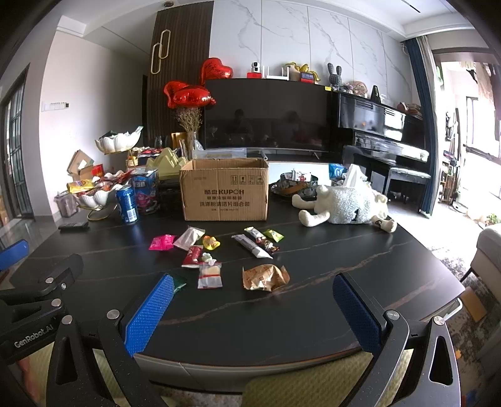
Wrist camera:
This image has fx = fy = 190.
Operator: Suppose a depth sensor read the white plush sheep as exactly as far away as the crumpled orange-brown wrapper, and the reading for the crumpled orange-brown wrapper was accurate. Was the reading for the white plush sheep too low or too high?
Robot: too low
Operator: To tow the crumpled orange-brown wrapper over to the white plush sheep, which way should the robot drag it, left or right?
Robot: right
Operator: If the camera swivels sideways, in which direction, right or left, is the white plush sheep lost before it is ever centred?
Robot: left
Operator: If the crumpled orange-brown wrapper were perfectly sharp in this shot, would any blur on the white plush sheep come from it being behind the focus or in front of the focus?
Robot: behind the focus
